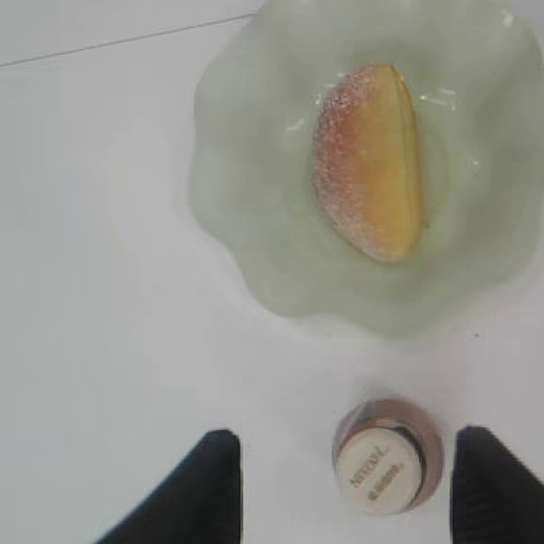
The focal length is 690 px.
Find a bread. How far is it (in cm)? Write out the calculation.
Position in the image: (364, 144)
Opposite edges: (359, 68), (372, 258)
Size in the image = √((372 − 359)² + (258 − 68)²) = 190 px
True size ≈ 11.1 cm
Distance = focal length × true size / size in the image = 690 × 11.1 / 190 = 40.3 cm
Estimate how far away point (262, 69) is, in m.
0.427
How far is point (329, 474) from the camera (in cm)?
42.5
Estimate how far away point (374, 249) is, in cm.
40.3
